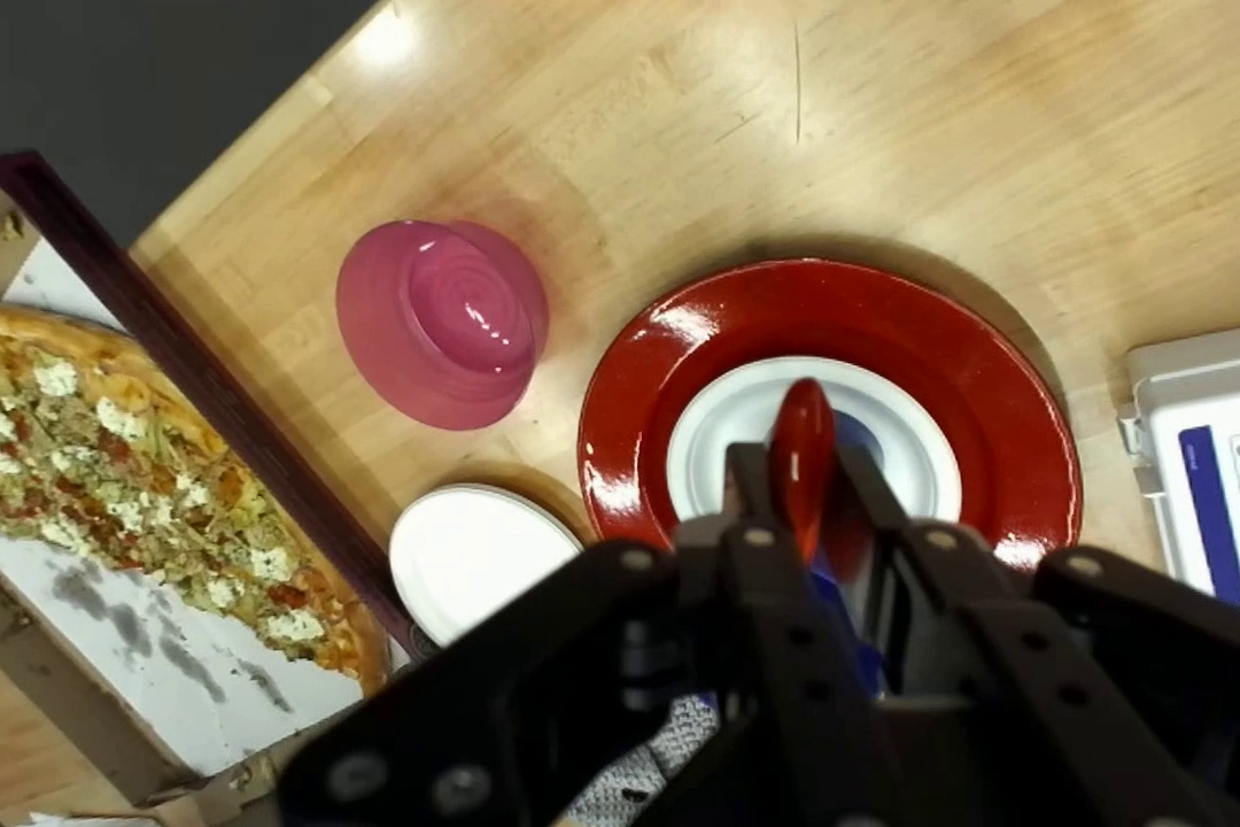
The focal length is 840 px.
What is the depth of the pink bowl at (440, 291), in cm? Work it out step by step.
Actual span ≈ 11.3 cm
Edge pixels: (442, 225), (442, 427)
Apparent span = 427 - 225 = 202 px
Distance from the camera = focal length * actual span / apparent span = 840 * 11.3 / 202 = 47.0 cm
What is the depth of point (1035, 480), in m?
0.401
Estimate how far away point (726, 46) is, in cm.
37.7
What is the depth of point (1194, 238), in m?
0.353
